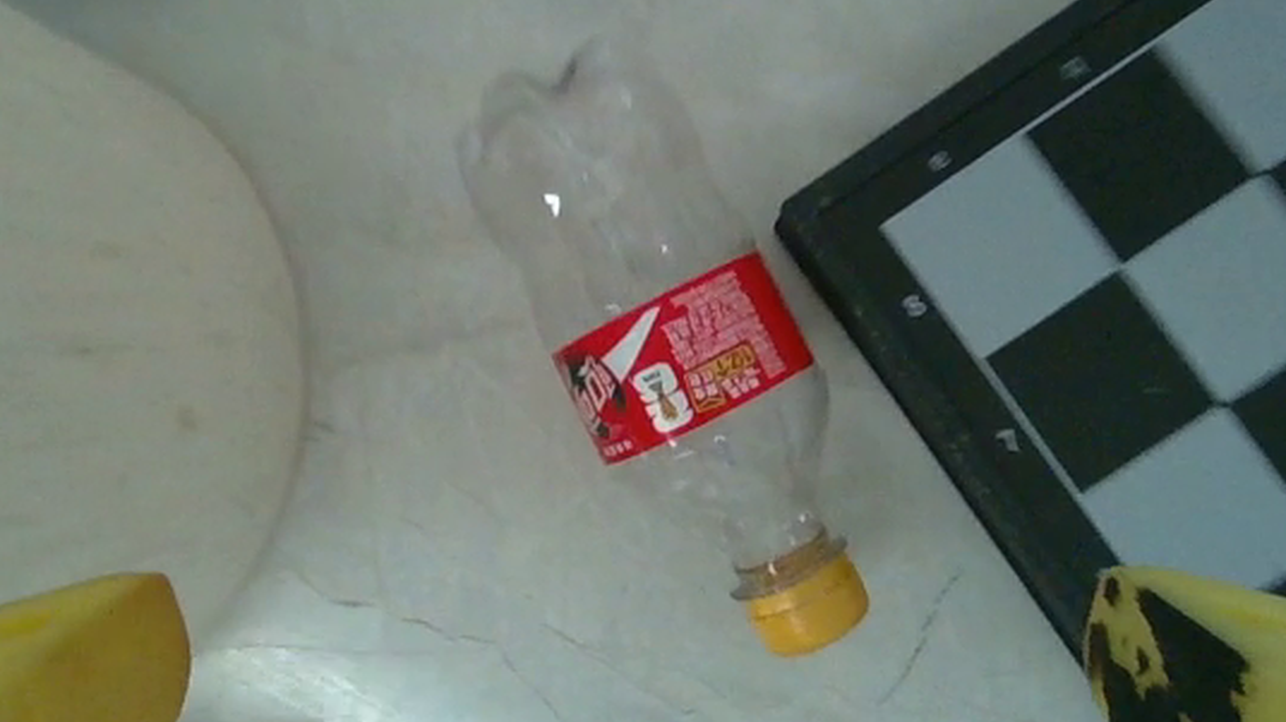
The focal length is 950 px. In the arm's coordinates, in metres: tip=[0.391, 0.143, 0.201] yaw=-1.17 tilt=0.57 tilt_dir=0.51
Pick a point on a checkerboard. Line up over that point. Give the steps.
Checkerboard: pixel (1208, 289)
Where the gripper would land: (673, 472)
Offset right in the picture ≈ 0.130 m
Offset up in the picture ≈ 0.042 m
Picture right, in the arm's axes = (cos(yaw), sin(yaw)) = (cos(-1.17), sin(-1.17)) = (0.390, -0.921)
Picture up, in the arm's axes = (-sin(yaw), cos(yaw)) = (0.921, 0.390)
Move = offset right × picture right + offset up × picture up = 0.130 × (0.390, -0.921) + 0.042 × (0.921, 0.390) = (0.089, -0.103) m
New position = tip + move = (0.391, 0.143) + (0.089, -0.103) = (0.480, 0.040) m
Distance to move = √(0.089² + (-0.103)²) = 0.136 m
Lined up before moving (within 0.02 m)? 0.136 ≥ 0.02, so no
